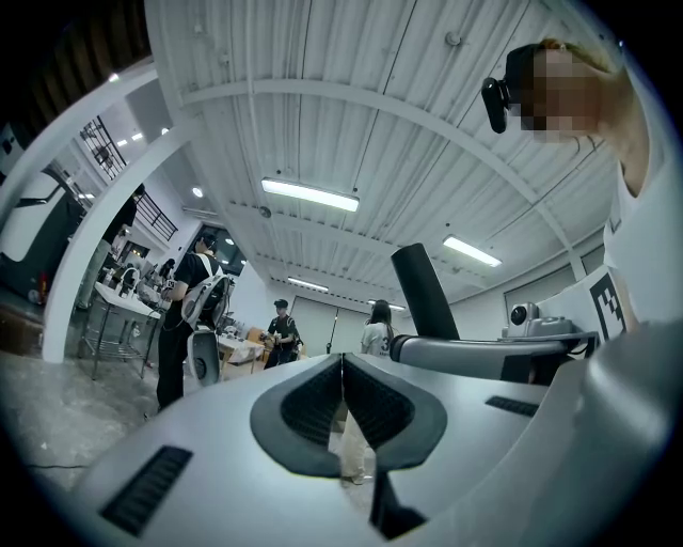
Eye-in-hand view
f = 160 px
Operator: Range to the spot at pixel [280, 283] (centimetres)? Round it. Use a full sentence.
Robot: The camera sees the spot at pixel [280, 283] at a depth of 521 centimetres.
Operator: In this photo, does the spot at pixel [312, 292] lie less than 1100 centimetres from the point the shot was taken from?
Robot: Yes.
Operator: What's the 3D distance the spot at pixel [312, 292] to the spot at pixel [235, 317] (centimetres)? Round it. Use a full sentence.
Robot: Measured in 3D, the distance from the spot at pixel [312, 292] to the spot at pixel [235, 317] is 270 centimetres.
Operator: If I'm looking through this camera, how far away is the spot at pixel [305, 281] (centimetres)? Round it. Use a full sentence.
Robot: Seen from the camera, the spot at pixel [305, 281] lies at a depth of 461 centimetres.
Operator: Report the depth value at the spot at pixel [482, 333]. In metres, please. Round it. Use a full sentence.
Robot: Along the camera's viewing axis, the spot at pixel [482, 333] is 2.85 metres out.
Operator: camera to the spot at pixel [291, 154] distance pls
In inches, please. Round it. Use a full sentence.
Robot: The camera is separated from the spot at pixel [291, 154] by 64 inches.
